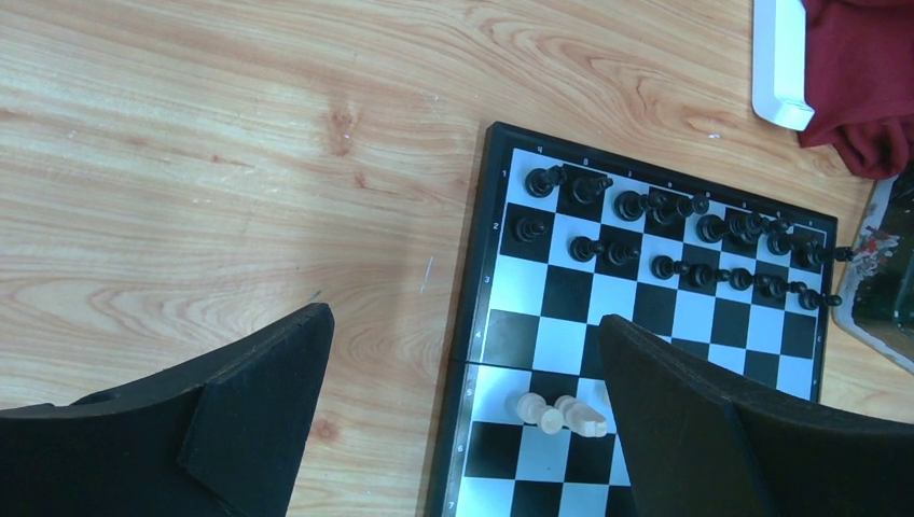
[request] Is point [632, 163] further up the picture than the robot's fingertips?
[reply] yes
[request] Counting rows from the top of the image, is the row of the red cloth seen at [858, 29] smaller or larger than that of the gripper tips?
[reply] smaller
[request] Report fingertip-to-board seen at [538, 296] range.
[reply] approximately 13.5 centimeters
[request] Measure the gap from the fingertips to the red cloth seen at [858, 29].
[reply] approximately 38.3 centimeters
